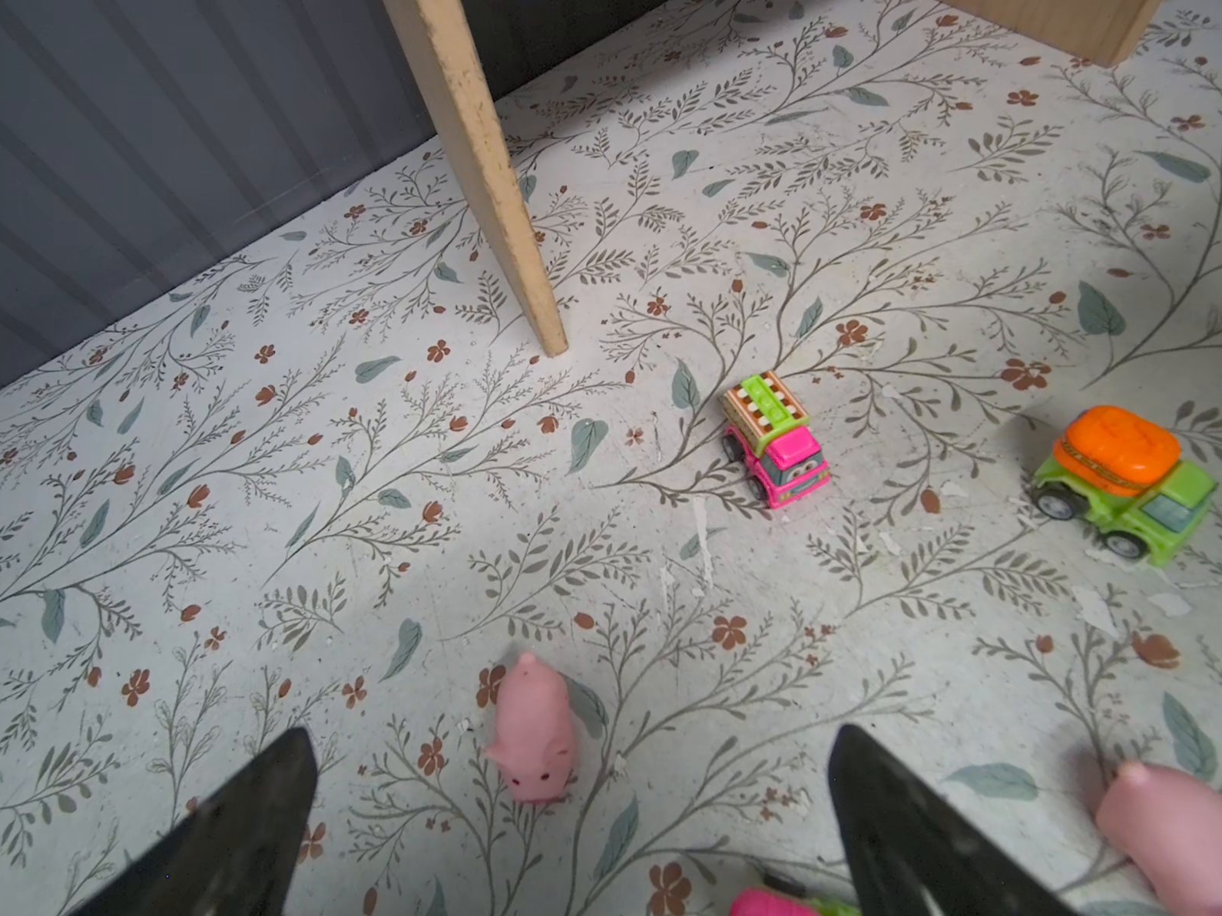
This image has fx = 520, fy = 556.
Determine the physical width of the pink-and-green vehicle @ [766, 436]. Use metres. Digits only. 0.036
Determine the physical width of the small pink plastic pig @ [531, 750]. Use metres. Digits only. 0.031
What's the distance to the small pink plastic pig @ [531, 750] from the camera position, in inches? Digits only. 7.4
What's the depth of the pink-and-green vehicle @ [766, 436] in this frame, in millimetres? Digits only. 220
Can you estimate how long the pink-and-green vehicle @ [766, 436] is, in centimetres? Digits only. 5.4
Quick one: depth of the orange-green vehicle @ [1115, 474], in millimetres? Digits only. 184
